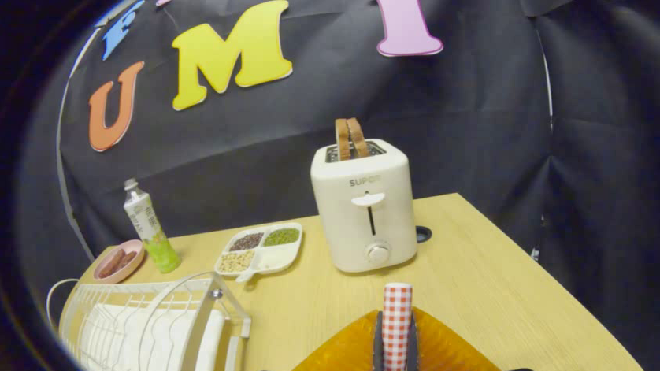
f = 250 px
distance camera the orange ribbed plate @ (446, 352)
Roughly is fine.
7 cm

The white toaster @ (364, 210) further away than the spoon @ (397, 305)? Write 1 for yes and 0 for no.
1

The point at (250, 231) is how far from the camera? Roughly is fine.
52 cm

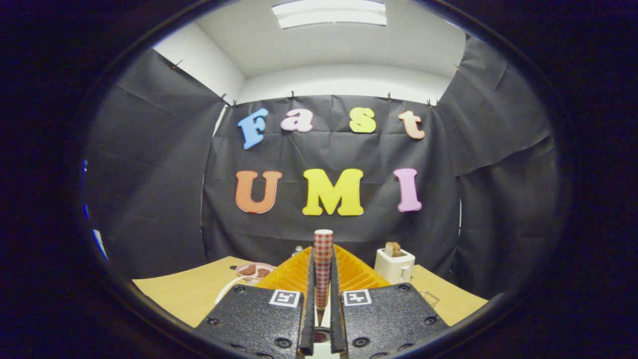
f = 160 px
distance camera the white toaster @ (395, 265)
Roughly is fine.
49 cm

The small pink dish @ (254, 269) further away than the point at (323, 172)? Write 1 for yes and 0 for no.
0

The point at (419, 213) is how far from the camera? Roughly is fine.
83 cm

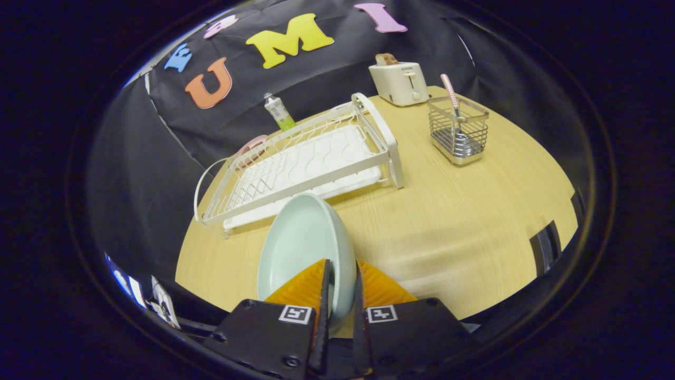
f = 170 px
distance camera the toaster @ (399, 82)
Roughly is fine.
35 cm

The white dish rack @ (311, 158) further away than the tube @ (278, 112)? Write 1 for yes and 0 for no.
0

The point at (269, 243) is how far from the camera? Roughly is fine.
24 cm

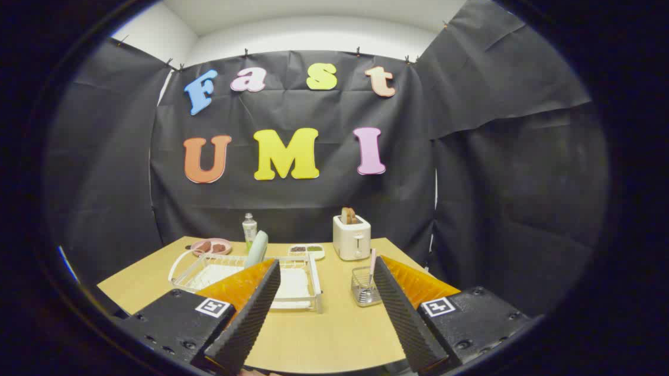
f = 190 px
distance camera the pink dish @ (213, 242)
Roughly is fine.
74 cm

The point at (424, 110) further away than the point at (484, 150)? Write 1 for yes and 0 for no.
1

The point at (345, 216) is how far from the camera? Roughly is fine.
77 cm

